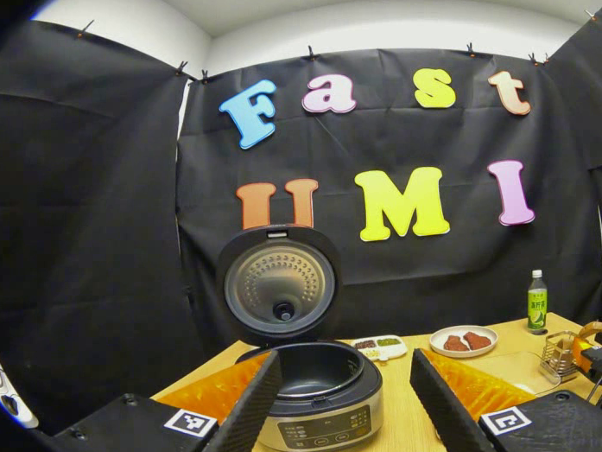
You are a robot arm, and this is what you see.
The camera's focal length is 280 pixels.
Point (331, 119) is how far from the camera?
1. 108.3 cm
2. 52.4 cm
1
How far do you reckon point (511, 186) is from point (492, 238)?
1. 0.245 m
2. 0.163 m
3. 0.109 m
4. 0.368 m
1
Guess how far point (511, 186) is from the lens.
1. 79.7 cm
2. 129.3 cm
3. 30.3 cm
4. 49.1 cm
1
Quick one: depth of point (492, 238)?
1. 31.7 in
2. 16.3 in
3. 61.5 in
1
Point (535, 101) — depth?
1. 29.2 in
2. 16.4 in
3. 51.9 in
1
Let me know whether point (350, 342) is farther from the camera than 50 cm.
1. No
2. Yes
2
